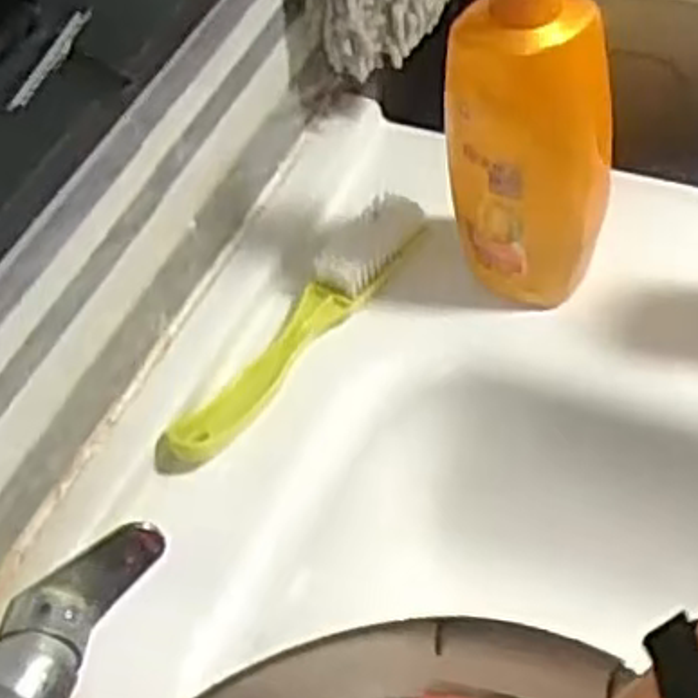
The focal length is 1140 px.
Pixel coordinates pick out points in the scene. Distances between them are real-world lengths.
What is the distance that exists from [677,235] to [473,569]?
268 millimetres

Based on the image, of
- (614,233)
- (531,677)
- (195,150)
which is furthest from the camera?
(614,233)

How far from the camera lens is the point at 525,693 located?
0.557 metres

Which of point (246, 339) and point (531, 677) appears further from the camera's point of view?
point (246, 339)

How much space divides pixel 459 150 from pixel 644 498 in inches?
9.78

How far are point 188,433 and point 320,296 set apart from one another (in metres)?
0.123

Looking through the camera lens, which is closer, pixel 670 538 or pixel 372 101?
pixel 670 538

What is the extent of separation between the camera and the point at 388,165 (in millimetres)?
842

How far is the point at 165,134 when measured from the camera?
2.132 ft

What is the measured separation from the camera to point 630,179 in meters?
0.769

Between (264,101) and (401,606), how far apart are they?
0.360m

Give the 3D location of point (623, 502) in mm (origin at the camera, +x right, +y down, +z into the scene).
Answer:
(175, 98, 715)

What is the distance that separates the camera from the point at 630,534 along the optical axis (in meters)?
0.721

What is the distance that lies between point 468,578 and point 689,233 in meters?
0.281

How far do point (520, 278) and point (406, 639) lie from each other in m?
0.235

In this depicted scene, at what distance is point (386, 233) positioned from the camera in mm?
759

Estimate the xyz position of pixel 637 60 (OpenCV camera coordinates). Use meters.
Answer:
(0.201, -0.201, 0.786)

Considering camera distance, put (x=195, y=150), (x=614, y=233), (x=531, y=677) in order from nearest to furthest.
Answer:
(x=531, y=677), (x=195, y=150), (x=614, y=233)

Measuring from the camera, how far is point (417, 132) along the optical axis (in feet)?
2.695

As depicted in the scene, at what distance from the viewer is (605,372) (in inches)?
26.96

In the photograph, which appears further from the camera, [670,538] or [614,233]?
[614,233]

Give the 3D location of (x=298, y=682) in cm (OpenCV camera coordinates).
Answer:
(-2.5, 17.0, 58.3)

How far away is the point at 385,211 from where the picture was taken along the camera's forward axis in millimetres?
756
